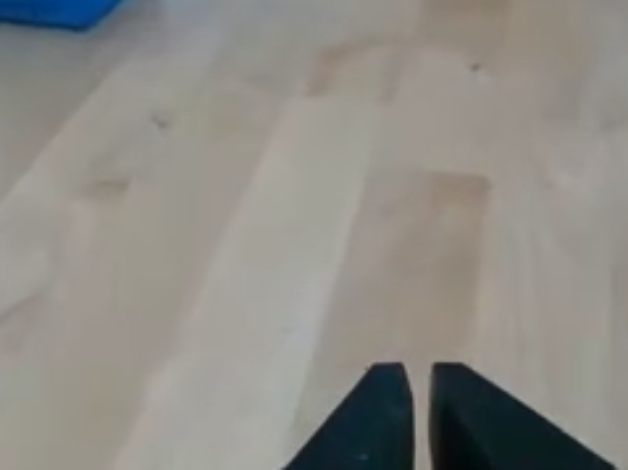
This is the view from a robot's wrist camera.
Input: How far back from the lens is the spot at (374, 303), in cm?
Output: The camera is 28.8 centimetres from the spot at (374, 303).
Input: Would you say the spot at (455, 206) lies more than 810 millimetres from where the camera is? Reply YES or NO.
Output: NO
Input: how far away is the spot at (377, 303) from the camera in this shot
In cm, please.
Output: The depth is 28.8 centimetres.
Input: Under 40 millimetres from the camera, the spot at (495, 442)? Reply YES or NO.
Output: NO
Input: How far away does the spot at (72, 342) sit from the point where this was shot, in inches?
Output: 10.9 inches or so.
